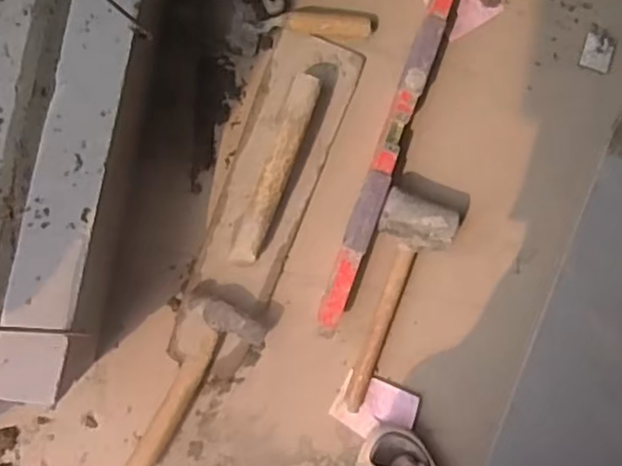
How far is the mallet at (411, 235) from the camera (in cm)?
89.3
